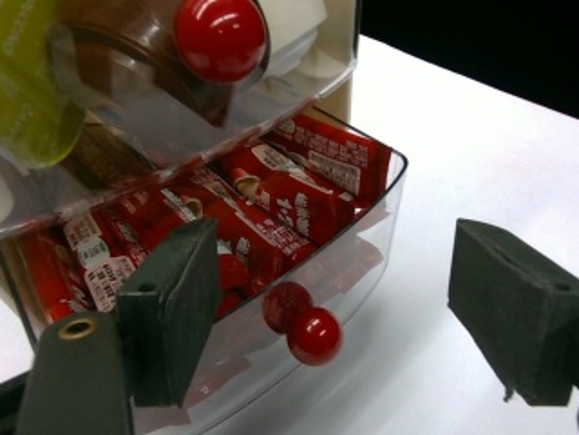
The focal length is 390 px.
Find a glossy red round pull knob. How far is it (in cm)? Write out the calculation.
Location: (221, 40)
Edges: (176, 41), (266, 41)
Span in pixels = 266 − 176 = 90 px
True span ≈ 1.7 cm
Distance from the camera = focal length × true span / span in pixels = 390 × 1.7 / 90 = 7.4 cm
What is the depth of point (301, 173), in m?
0.152
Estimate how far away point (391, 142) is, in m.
0.285
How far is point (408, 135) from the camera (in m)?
0.292
